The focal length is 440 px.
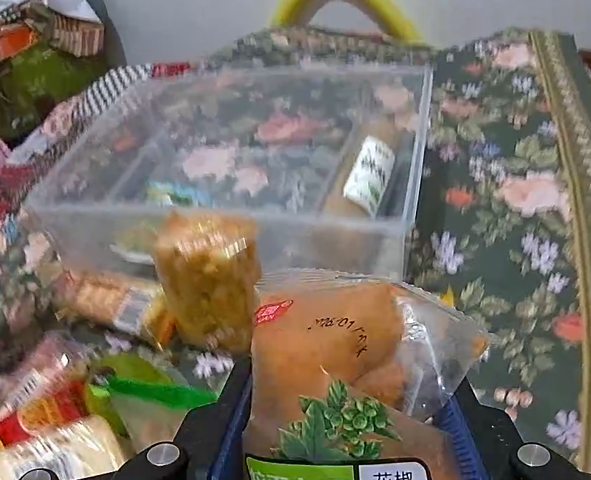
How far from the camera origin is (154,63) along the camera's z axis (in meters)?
1.64

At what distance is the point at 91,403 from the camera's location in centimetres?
19.1

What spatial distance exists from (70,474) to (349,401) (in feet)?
0.45

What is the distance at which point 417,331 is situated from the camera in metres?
0.10

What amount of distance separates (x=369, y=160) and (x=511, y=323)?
0.13 m

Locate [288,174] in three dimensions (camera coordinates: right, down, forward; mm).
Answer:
(-6, -51, 341)

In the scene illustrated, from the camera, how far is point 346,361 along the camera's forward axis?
91 mm

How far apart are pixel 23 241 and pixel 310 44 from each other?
513mm

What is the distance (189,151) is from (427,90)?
0.739 feet

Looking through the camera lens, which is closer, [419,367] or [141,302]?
[419,367]

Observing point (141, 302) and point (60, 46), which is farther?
point (60, 46)

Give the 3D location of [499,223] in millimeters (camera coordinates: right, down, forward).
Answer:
(132, -12, 265)

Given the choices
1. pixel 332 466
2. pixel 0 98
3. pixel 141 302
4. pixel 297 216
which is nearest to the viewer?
pixel 332 466

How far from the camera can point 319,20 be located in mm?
1363

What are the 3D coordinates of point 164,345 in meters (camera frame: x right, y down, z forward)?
(-0.074, 0.058, 0.236)

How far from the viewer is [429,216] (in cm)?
28.4

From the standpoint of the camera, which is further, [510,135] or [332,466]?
[510,135]

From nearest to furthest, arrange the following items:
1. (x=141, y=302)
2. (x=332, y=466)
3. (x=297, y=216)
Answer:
(x=332, y=466), (x=297, y=216), (x=141, y=302)

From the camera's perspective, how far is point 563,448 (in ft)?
0.51

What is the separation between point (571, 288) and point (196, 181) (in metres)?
0.29

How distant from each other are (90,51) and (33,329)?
58.43 inches

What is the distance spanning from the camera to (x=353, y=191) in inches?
10.09

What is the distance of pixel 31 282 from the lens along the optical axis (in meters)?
0.33
